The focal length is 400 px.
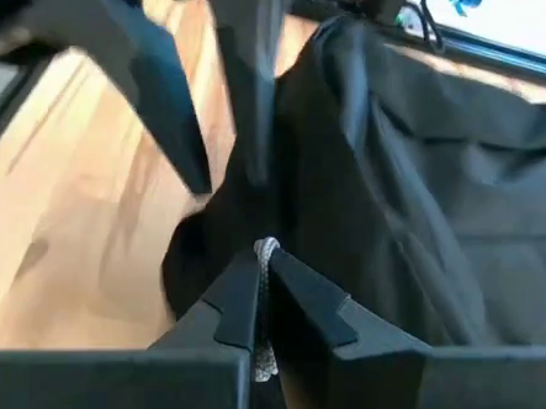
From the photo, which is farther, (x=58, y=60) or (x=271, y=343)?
(x=58, y=60)

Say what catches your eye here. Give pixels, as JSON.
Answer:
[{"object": "light zipper cord", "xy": [263, 254]}, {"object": "backpack", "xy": [472, 186]}]

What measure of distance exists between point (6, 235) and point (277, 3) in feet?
0.68

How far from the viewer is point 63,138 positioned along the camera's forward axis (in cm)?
28.9

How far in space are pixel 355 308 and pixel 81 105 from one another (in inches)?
12.51

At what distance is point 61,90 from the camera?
320mm

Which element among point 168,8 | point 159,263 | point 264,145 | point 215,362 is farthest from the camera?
point 168,8

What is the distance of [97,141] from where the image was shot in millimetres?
298

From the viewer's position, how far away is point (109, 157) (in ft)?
0.96

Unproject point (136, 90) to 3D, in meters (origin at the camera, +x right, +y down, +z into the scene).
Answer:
(-0.044, -0.037, 0.125)

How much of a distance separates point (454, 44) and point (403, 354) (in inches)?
27.07

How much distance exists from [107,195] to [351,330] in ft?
0.80

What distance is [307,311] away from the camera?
0.07m

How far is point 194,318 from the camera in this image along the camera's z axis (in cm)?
6.5

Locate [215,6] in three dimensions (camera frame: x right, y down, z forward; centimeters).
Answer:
(-1.7, -5.7, 11.2)

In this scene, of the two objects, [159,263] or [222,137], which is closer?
[159,263]

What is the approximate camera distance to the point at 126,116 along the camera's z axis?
325 millimetres

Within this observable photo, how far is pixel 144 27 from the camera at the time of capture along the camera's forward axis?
0.13 meters
